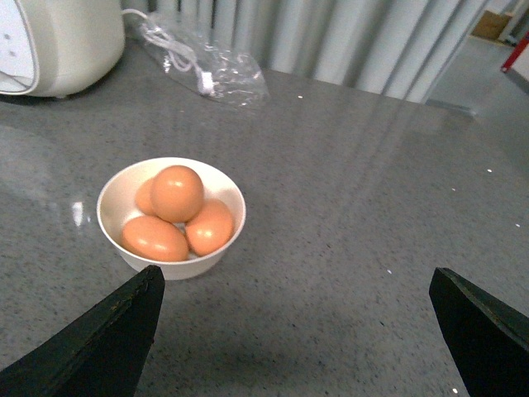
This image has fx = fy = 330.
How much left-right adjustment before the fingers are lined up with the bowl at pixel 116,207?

The off-center distance of the bowl at pixel 116,207 from the gripper centerline is 135 mm left.

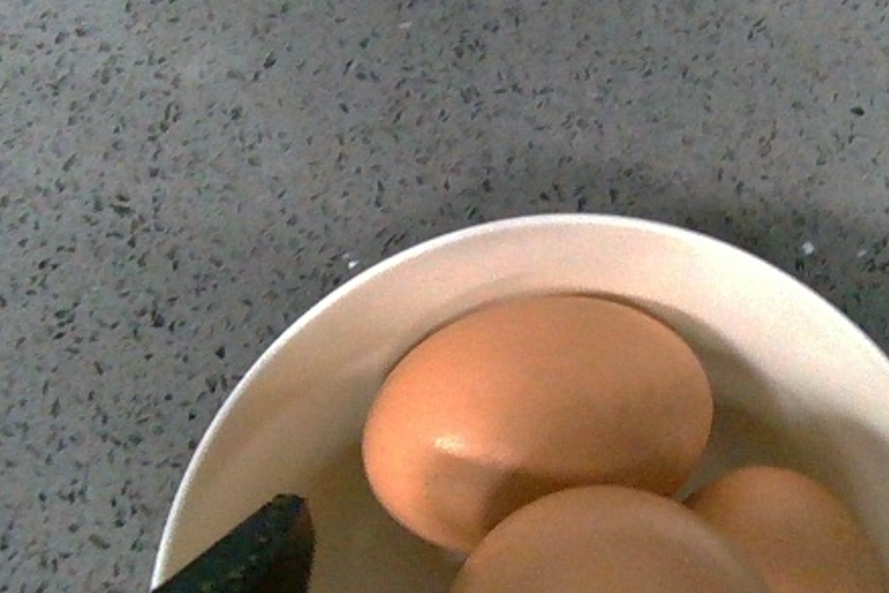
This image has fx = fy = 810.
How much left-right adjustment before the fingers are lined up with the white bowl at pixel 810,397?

The off-center distance of the white bowl at pixel 810,397 from the gripper centerline is 36 mm right.

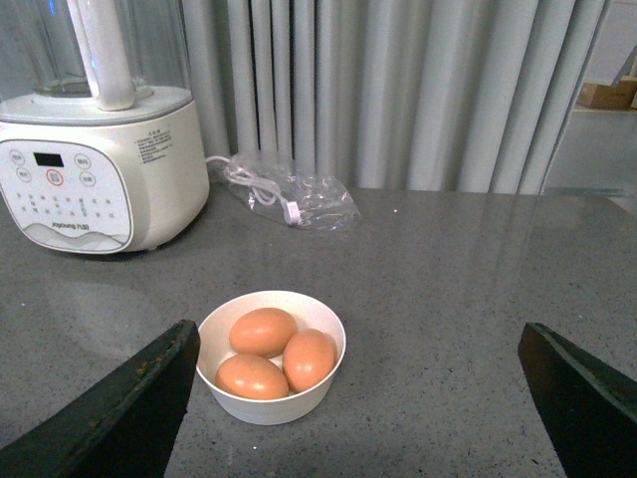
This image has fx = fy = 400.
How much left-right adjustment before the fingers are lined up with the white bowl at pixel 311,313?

The off-center distance of the white bowl at pixel 311,313 from the gripper centerline is 16 mm left.

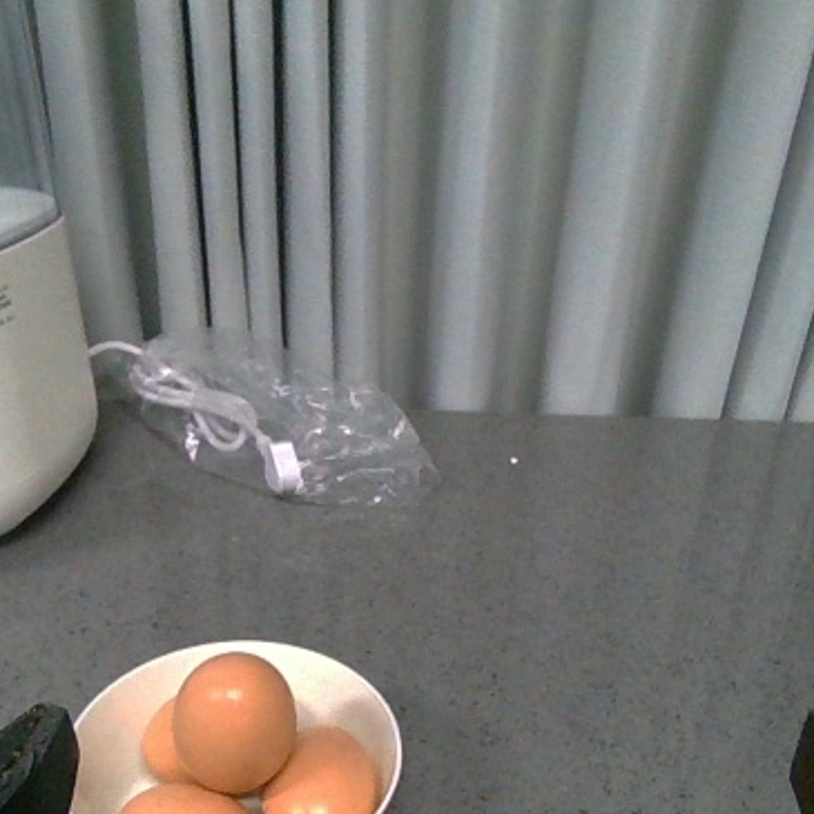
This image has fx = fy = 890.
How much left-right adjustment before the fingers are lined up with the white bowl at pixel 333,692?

The off-center distance of the white bowl at pixel 333,692 from the gripper centerline is 14 mm left.

